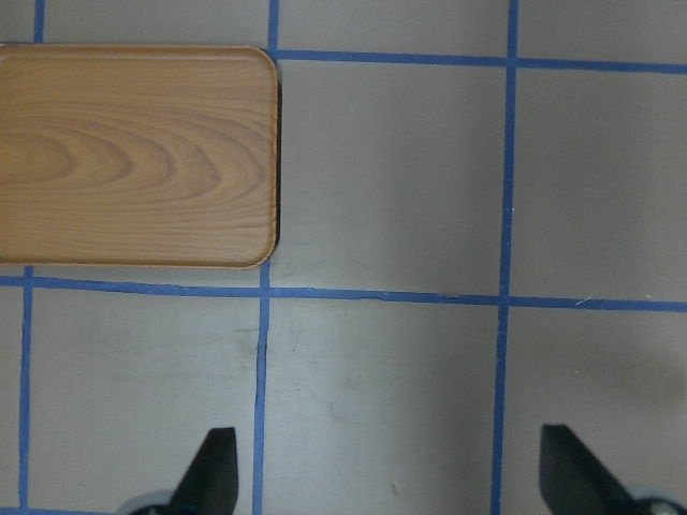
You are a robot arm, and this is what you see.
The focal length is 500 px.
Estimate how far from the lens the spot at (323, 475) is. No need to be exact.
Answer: roughly 50 cm
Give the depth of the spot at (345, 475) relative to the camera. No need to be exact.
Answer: roughly 50 cm
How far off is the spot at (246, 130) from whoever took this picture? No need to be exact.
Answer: roughly 50 cm
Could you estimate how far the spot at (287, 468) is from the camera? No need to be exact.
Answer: roughly 50 cm
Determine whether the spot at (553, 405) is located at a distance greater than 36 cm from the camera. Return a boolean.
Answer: true
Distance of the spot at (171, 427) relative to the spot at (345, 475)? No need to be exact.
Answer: roughly 18 cm
